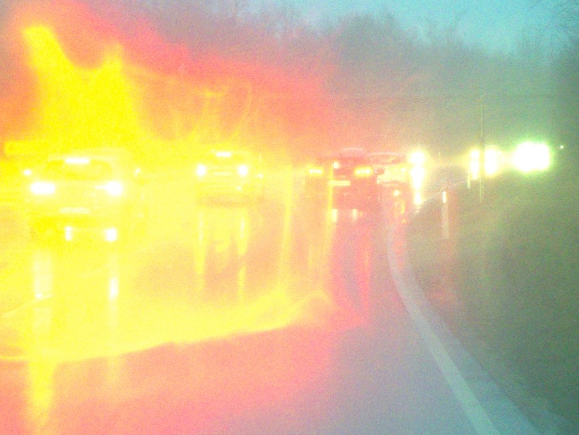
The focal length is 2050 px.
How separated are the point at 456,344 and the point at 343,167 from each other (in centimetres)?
2981

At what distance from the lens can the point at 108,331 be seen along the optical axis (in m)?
35.3

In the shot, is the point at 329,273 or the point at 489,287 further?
the point at 329,273

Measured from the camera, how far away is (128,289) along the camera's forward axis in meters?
35.3

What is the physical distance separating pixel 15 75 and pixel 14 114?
1.44 metres

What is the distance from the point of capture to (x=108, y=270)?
35.3 metres

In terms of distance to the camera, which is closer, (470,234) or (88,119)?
(470,234)

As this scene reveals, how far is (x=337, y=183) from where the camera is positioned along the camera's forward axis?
4712cm

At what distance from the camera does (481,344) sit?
61.1ft

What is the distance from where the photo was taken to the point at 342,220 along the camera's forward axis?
47181 millimetres

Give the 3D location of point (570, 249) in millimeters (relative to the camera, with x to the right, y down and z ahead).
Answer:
(4614, 528, 33520)

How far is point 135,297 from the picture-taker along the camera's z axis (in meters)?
35.3

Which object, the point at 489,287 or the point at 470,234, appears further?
the point at 470,234

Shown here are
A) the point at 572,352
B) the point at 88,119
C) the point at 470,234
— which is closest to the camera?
the point at 572,352

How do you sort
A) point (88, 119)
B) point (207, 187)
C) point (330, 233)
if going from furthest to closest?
point (88, 119), point (207, 187), point (330, 233)

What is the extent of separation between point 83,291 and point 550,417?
74.0 feet

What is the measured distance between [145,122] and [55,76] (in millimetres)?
3694

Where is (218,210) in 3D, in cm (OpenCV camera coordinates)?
(-206, -20, 5955)

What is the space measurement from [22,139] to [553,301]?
179 ft

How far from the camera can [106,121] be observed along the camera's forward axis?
7512 cm

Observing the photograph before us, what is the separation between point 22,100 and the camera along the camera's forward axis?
74924 millimetres

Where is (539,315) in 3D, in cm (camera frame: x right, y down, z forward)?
(257, 100, 2105)

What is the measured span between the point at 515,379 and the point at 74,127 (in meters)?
60.4
